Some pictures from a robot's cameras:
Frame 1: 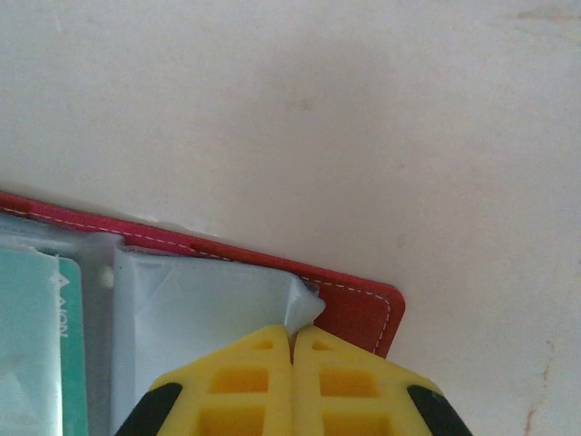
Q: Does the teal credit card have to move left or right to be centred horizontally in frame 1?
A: Right.
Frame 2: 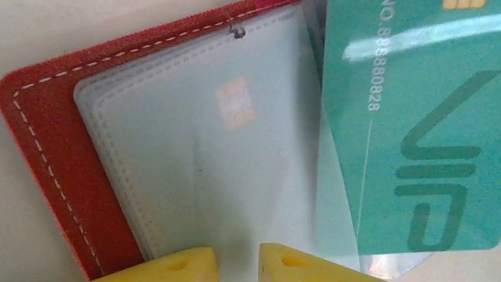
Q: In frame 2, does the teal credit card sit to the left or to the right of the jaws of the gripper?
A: Right.
